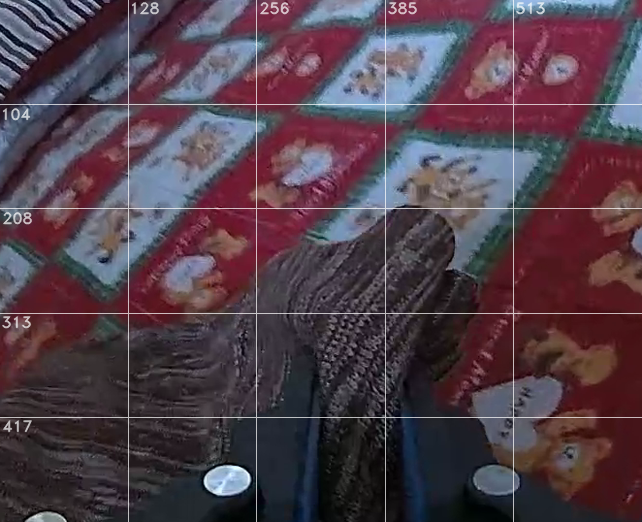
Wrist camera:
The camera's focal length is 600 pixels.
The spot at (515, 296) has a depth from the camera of 202 mm.
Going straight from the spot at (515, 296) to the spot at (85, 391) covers 155 mm.
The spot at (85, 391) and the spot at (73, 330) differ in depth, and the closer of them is the spot at (85, 391).
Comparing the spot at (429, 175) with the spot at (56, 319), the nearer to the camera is the spot at (429, 175).
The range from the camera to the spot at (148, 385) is 180 mm.
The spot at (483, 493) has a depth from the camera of 74 mm.
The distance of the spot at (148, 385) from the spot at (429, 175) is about 155 mm.
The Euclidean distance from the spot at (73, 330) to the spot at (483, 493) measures 292 mm.
